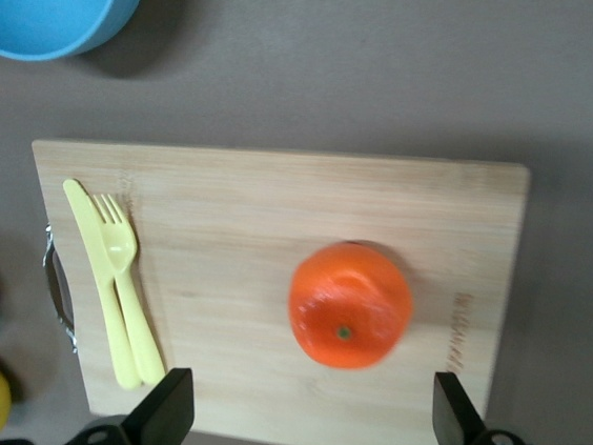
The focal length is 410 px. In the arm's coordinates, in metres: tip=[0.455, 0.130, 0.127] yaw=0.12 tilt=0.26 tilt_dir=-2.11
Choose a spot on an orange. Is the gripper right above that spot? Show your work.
Orange: pixel (351, 303)
Going straight down, the gripper lands at: (340, 316)
Gap right in the picture: about 0.006 m
Gap up in the picture: about 0.008 m
Picture right, in the arm's axes = (cos(yaw), sin(yaw)) = (cos(0.12), sin(0.12)) = (0.993, 0.120)
Picture up, in the arm's axes = (-sin(yaw), cos(yaw)) = (-0.120, 0.993)
Move = gap right * picture right + gap up * picture up = 0.006 * (0.993, 0.120) + 0.008 * (-0.120, 0.993) = (0.005, 0.009) m
Goal = tip + move = (0.455, 0.130) + (0.005, 0.009) = (0.460, 0.139) m
Length of the move = sqrt(0.005^2 + 0.009^2) = 0.010 m
Lined up (within 0.02 m)? 0.010 < 0.02, so yes
